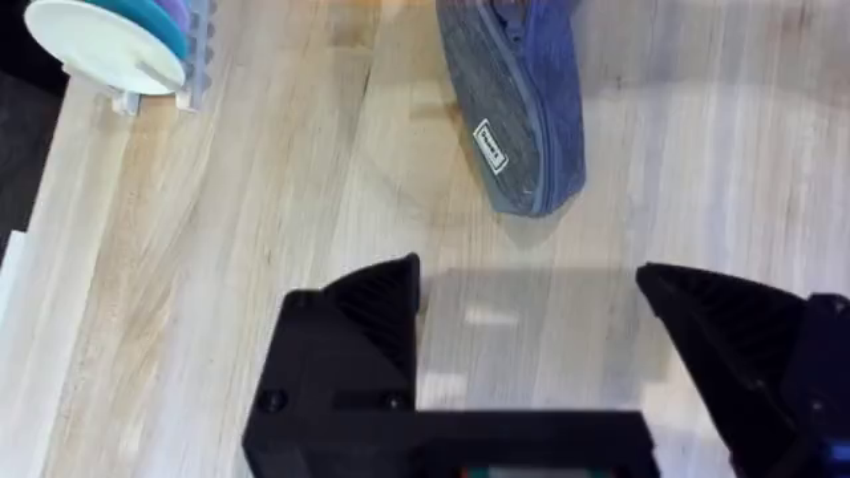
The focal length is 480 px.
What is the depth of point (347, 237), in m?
0.41
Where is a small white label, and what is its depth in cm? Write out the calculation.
Location: (490, 145)
Edge pixels: (478, 124), (501, 168)
Size in the image = sqrt((501 - 478)**2 + (168 - 124)**2) = 50 px
Real size ~ 3.8 cm
Depth = focal length * real size / size in the image = 480 * 3.8 / 50 = 36.5 cm
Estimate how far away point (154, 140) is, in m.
0.46
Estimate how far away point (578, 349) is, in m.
0.36
